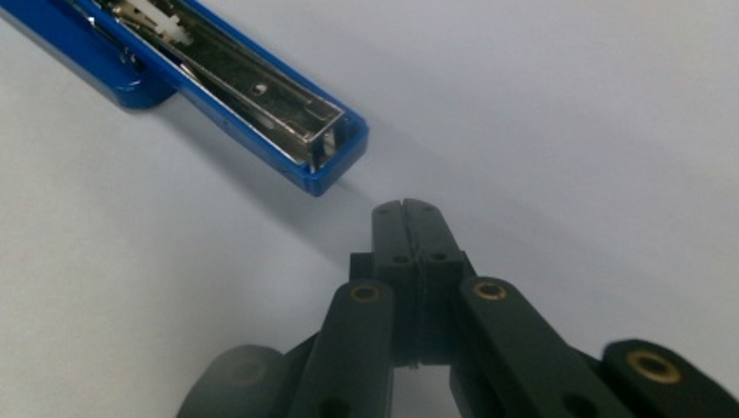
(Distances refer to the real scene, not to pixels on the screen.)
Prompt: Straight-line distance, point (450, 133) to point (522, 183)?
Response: approx 3.2 cm

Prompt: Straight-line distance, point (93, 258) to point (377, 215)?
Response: approx 9.5 cm

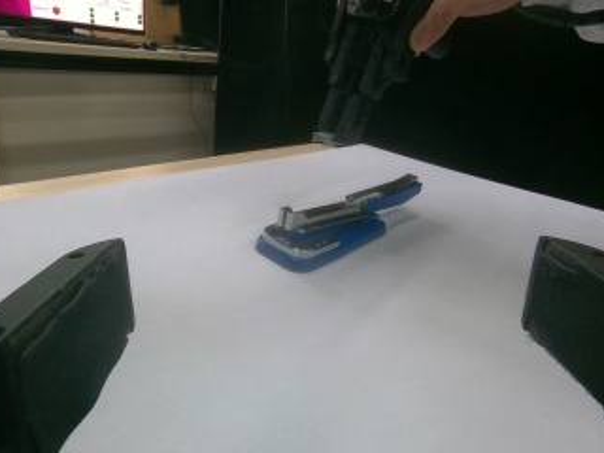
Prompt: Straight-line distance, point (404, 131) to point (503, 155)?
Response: approx 23.5 cm

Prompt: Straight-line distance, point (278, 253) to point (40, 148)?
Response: approx 145.0 cm

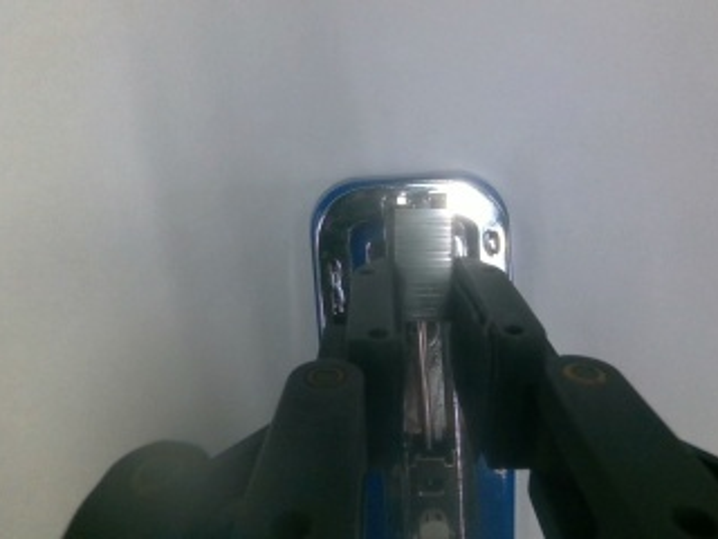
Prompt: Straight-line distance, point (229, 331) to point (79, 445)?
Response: approx 6.2 cm

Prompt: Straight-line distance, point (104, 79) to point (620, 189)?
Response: approx 16.0 cm

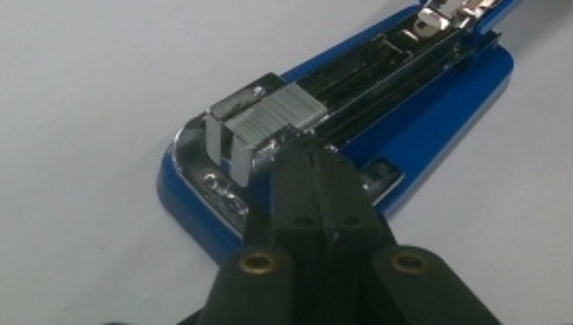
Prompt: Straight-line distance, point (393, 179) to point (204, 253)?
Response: approx 5.5 cm

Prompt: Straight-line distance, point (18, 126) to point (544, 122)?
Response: approx 18.1 cm

